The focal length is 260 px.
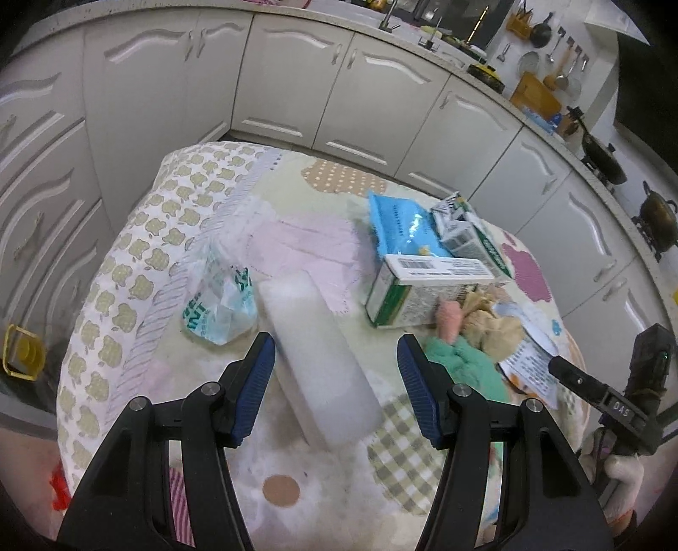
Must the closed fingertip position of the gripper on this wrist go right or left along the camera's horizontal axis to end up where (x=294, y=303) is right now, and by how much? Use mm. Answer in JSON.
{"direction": "left", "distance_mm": 19}

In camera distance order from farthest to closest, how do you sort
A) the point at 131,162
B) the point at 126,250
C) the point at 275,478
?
the point at 131,162, the point at 126,250, the point at 275,478

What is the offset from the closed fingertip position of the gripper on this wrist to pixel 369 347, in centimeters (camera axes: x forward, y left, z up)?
(5.6, -2.5, -1.7)

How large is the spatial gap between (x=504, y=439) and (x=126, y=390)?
0.630 ft

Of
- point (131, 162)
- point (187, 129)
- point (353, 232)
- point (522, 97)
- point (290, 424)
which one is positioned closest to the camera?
point (290, 424)

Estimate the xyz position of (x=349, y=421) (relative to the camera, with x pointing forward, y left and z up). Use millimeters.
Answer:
(100, -6, -61)

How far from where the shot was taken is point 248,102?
102.3 cm

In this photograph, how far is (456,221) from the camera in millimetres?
210

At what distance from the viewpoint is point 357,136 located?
3.789 feet

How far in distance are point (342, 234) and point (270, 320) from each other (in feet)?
0.48

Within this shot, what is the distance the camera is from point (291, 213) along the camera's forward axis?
0.24m

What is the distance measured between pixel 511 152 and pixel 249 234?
138.6cm

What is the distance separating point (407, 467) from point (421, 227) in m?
0.19

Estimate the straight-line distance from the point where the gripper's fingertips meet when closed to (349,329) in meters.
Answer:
0.06

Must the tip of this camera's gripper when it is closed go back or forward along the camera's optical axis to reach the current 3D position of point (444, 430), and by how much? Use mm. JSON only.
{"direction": "back", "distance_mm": 68}

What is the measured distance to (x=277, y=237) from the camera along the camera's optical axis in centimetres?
21.9

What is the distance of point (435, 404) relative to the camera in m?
0.07

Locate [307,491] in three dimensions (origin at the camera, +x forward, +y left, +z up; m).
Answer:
(0.114, 0.016, -0.126)

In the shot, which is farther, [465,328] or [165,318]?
[465,328]

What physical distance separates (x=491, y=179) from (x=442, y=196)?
0.31 metres

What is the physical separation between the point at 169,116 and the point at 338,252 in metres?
0.79

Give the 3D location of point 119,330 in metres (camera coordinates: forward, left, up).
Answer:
(0.128, 0.144, -0.035)

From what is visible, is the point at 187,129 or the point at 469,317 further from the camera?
the point at 187,129

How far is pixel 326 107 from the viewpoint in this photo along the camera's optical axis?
1036mm

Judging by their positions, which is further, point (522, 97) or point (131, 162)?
point (522, 97)

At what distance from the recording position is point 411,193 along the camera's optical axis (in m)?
0.34

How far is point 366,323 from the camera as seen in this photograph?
0.649 ft
